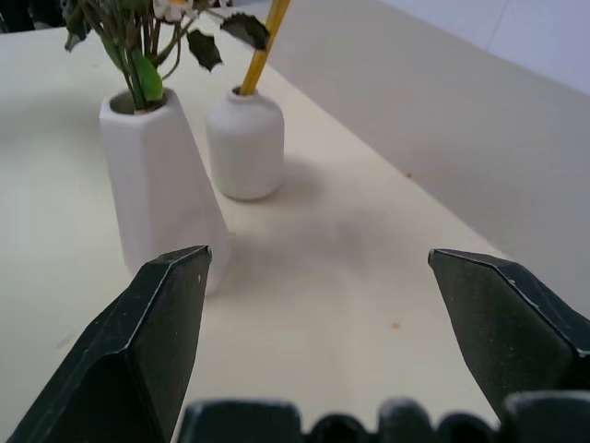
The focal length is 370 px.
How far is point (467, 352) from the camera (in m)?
0.085
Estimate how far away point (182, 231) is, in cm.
23.3
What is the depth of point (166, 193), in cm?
21.2
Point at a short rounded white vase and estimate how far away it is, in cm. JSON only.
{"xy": [244, 124], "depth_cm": 30.0}
